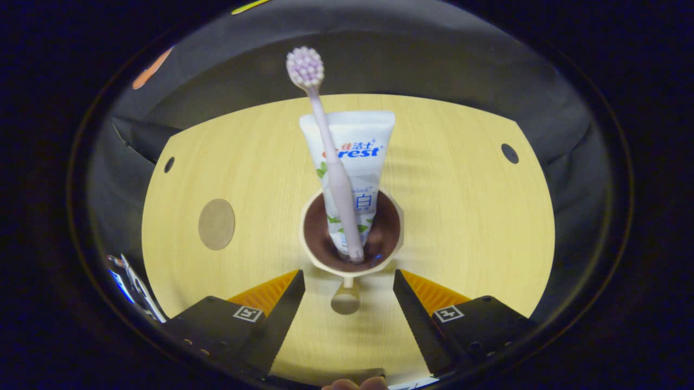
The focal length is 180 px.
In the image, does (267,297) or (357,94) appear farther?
(357,94)

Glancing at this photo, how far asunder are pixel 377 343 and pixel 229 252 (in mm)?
275

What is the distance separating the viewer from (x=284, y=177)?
260 millimetres

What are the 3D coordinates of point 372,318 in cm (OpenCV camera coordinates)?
(4.0, 16.3, 19.9)

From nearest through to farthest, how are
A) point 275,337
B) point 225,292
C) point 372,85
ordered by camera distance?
point 275,337
point 225,292
point 372,85

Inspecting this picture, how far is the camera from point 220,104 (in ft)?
0.945

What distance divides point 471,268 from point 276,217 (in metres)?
0.307

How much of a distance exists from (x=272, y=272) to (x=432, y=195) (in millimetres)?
263

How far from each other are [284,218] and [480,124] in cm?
47.5

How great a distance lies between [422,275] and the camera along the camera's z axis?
21.3 cm

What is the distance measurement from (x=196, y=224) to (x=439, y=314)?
37.7 centimetres

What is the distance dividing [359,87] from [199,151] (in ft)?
1.324

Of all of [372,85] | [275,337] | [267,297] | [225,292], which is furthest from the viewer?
[372,85]

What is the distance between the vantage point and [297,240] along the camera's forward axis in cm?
23.3

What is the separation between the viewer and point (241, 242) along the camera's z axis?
236 mm

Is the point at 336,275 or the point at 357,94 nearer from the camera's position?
the point at 336,275

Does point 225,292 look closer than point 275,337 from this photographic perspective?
No

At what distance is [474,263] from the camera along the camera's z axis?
0.210 metres

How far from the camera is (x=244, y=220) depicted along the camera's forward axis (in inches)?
9.65

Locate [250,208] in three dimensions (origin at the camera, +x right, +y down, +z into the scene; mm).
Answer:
(-144, -6, 250)

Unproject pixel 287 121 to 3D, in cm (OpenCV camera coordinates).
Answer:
(-10.9, -20.0, 29.4)

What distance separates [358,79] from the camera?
10.26 inches

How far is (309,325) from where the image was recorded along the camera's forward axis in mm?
199
